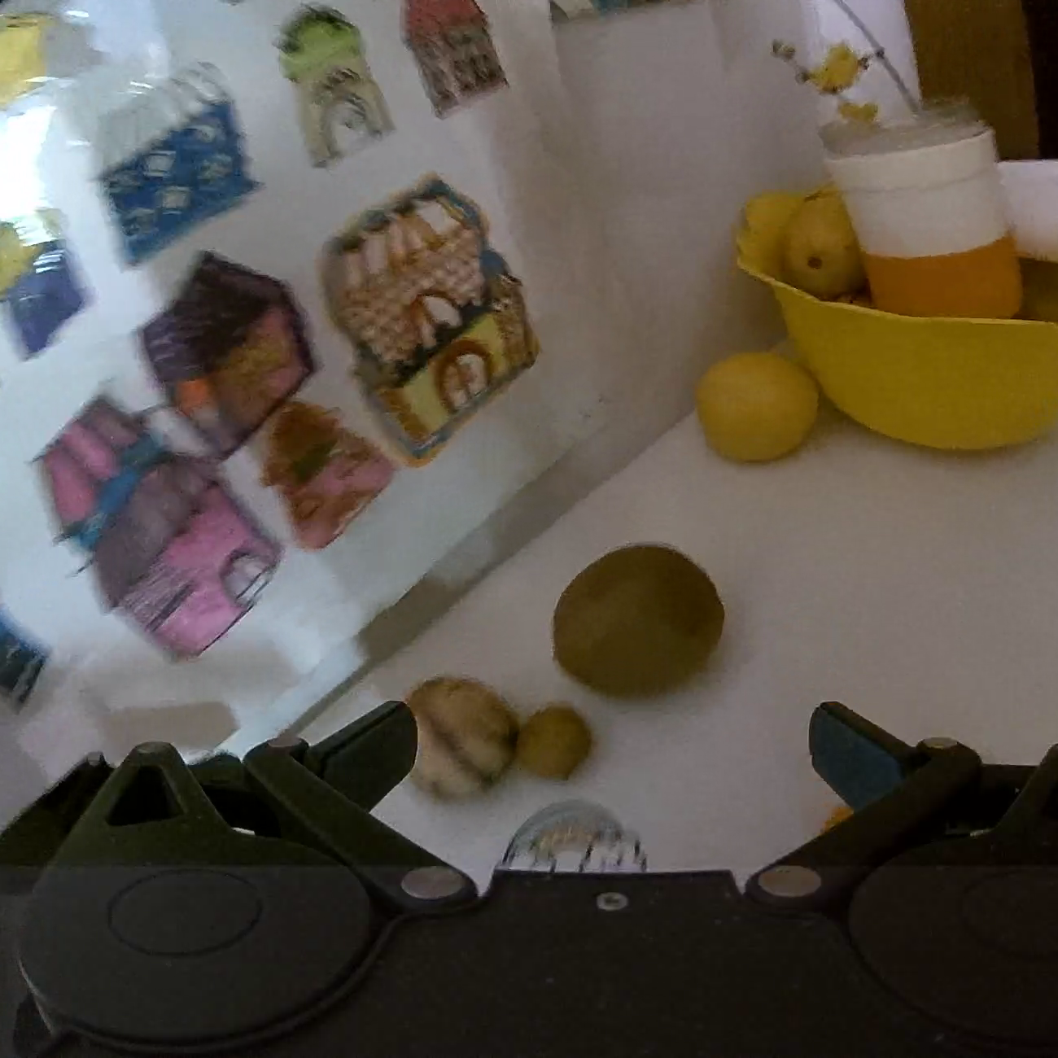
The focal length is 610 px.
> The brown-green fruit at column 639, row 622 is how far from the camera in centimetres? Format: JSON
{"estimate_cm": 21.6}
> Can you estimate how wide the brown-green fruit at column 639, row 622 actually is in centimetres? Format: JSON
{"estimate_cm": 6.4}
